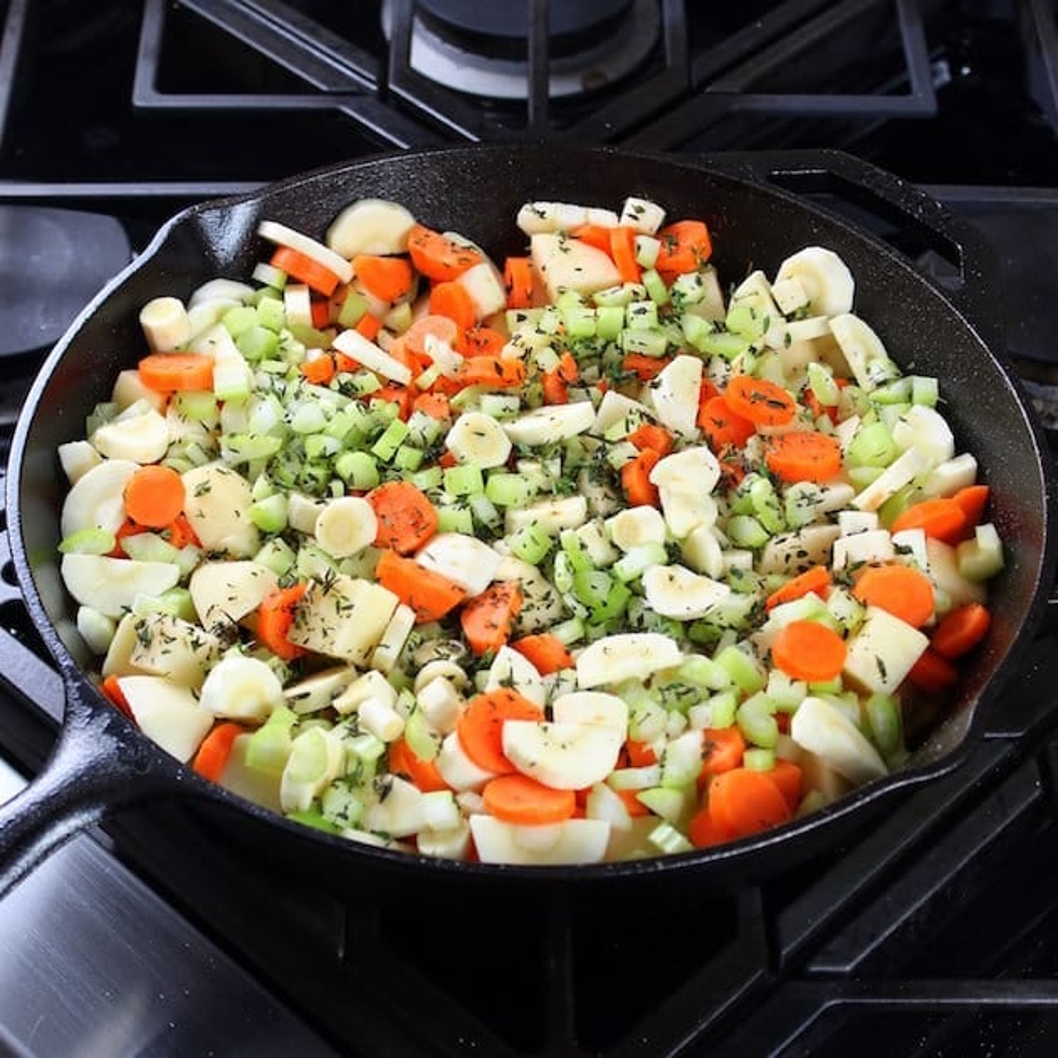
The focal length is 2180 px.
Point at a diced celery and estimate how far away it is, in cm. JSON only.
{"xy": [884, 722], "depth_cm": 61.0}
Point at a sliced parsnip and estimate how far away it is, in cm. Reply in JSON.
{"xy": [115, 580], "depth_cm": 63.0}
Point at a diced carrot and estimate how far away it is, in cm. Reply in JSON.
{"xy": [526, 801], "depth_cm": 57.6}
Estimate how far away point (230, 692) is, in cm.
59.6
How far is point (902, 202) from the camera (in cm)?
69.3
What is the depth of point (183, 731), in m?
0.59
